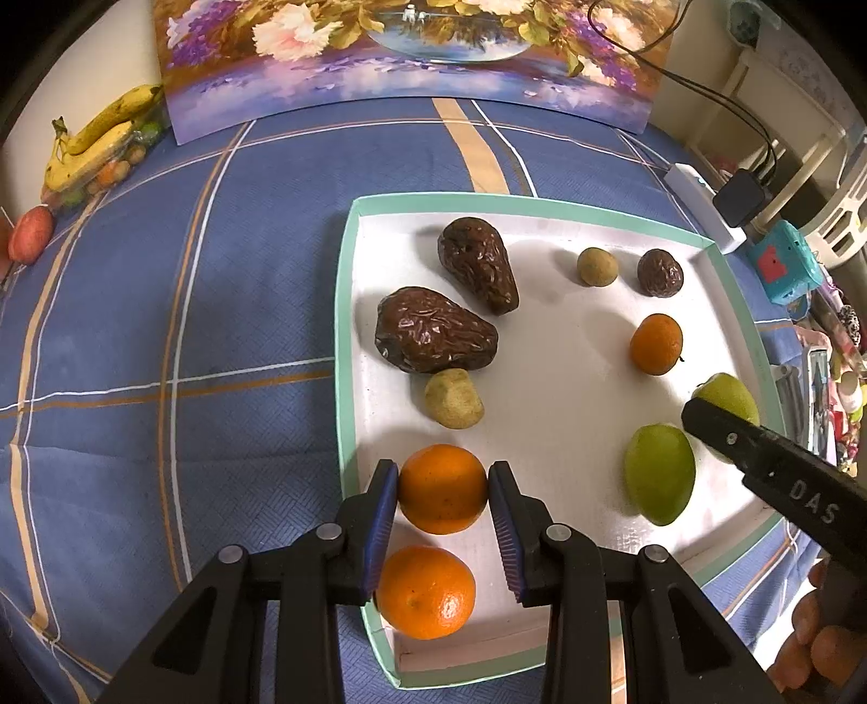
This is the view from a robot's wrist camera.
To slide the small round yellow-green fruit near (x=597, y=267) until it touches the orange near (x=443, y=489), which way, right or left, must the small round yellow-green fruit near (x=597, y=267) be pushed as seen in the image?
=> left
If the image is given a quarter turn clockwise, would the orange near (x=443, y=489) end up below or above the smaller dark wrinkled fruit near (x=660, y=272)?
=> above
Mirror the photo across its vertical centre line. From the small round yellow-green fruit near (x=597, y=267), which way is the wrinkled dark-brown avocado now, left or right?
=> right
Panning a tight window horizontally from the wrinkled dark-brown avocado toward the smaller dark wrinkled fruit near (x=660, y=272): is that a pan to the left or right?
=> right
